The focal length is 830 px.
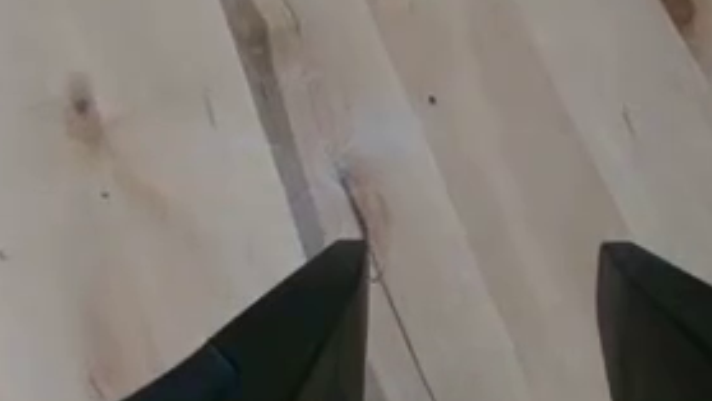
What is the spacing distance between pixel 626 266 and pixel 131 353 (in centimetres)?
16.8

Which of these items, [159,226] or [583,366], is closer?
[583,366]

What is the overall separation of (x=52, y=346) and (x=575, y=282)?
0.144 metres

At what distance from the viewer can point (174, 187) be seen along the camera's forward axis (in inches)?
9.75

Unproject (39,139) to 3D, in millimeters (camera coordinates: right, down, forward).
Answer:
(-96, -19, 256)

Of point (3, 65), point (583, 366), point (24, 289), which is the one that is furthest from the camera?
point (3, 65)

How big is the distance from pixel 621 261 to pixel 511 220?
13.8cm

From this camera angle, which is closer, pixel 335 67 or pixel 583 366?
pixel 583 366

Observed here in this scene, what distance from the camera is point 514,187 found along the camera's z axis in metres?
0.239

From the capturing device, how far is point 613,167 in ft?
0.781

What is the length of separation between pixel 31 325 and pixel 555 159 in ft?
0.507

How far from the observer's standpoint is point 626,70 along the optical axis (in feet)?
0.812

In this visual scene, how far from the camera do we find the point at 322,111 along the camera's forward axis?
0.826ft

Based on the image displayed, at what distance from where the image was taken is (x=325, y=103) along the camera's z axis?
252 millimetres

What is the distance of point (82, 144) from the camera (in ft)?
0.835

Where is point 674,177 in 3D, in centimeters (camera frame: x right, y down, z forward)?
(9.3, -0.7, 23.5)

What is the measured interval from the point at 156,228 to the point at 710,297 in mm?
184

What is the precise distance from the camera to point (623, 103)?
244 millimetres

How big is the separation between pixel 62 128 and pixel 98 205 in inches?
1.14

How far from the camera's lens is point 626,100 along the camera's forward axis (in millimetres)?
244

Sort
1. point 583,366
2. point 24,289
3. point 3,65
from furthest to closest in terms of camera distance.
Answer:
point 3,65
point 24,289
point 583,366

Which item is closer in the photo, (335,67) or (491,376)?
(491,376)

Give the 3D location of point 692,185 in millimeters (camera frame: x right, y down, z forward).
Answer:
(98, -4, 234)
